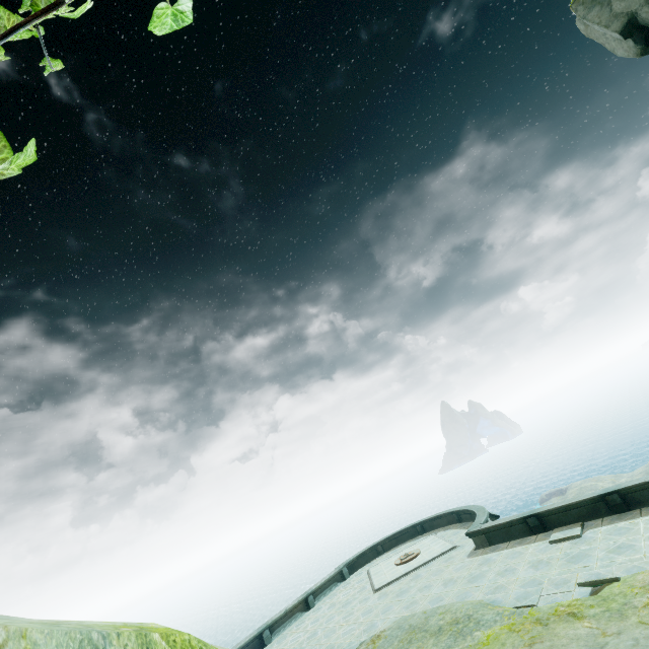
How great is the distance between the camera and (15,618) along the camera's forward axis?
3744 millimetres

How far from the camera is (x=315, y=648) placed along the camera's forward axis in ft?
51.1

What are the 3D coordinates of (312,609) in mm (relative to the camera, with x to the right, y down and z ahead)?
(-767, 18776, 21344)

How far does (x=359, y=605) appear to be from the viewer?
59.5ft

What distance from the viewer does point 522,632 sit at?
8.80m

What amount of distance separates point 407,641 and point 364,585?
11.3 m

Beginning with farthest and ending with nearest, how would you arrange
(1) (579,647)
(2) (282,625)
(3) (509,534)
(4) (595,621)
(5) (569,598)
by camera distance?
(2) (282,625)
(3) (509,534)
(5) (569,598)
(4) (595,621)
(1) (579,647)

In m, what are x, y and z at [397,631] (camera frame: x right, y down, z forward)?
(2.79, 11.79, 12.48)

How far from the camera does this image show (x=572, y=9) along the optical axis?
12945mm

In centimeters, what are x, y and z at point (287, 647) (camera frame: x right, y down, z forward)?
(-198, 1725, 1733)

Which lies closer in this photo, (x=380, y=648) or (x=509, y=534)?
(x=380, y=648)

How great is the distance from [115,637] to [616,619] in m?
10.8

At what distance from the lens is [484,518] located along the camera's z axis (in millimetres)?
19172

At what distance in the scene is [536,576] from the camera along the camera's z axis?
40.7 ft

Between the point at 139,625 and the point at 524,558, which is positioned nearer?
the point at 139,625

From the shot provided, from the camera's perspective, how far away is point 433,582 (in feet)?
53.8

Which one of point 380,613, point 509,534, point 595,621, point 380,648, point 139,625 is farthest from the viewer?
point 509,534

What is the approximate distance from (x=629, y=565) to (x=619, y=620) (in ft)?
12.1

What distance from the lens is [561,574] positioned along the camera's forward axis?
1177 cm

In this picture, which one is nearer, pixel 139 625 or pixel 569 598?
pixel 139 625

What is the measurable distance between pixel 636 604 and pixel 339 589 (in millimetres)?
20227

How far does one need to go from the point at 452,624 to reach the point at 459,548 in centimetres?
987

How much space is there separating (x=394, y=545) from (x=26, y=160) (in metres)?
32.7
